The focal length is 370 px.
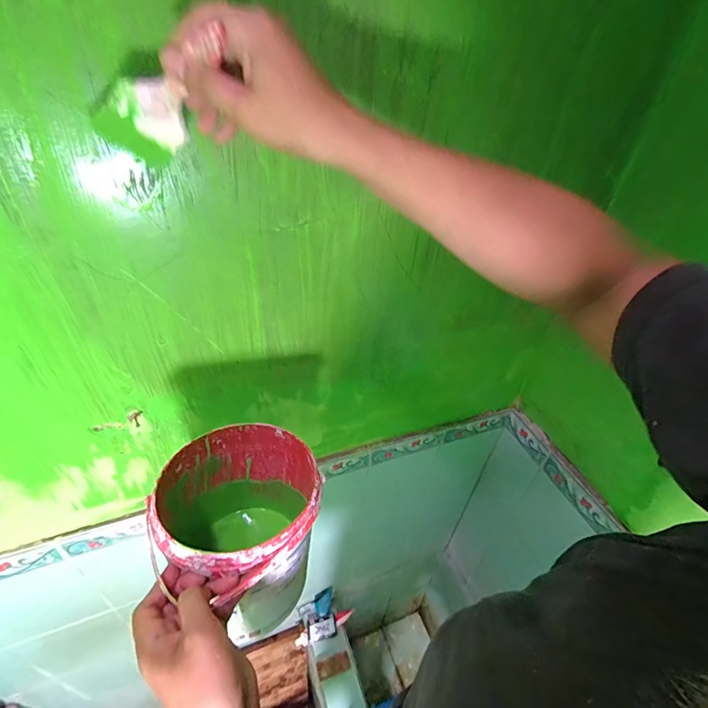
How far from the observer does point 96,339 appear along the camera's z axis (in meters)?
0.480

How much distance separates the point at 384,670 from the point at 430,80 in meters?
2.191

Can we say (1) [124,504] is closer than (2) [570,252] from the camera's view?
No

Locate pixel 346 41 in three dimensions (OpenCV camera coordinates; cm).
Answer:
(-0.8, -33.4, 39.8)

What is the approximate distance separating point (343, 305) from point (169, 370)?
0.278 metres

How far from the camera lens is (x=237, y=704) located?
0.278 metres

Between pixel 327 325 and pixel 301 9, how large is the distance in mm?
376

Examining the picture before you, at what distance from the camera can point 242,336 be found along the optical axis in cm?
55.9

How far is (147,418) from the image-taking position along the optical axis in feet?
1.913

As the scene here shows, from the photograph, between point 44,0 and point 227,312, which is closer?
point 44,0

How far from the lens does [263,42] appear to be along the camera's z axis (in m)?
0.243

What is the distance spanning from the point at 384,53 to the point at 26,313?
506 mm

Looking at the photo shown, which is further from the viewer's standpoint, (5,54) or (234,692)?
(5,54)

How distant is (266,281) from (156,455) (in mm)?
368

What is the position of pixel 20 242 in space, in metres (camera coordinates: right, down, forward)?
(-0.347, -0.116, 0.389)

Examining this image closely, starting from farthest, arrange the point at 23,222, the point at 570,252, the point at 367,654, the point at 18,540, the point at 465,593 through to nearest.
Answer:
the point at 367,654 > the point at 465,593 > the point at 18,540 > the point at 23,222 > the point at 570,252

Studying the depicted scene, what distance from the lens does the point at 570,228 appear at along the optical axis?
268 millimetres

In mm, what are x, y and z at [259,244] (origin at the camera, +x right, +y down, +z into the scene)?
(-122, -142, 484)

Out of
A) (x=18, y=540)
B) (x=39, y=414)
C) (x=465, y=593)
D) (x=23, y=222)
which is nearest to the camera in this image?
(x=23, y=222)

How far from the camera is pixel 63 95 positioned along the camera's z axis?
1.111 feet

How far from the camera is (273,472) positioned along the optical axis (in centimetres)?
53.5

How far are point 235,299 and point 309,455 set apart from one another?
0.237 metres

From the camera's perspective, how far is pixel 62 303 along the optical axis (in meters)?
0.441
